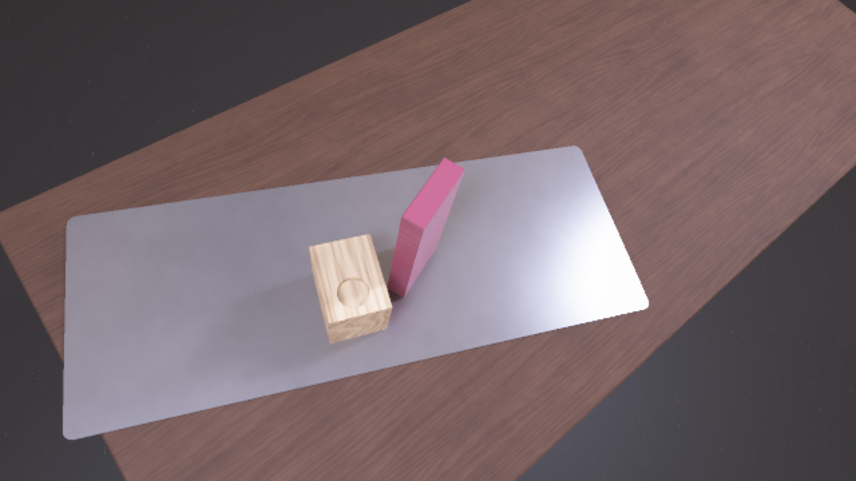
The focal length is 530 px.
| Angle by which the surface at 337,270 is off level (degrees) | 0° |
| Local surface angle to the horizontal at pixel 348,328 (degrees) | 90° |
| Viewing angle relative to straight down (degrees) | 27° |
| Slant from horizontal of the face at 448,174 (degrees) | 1° |
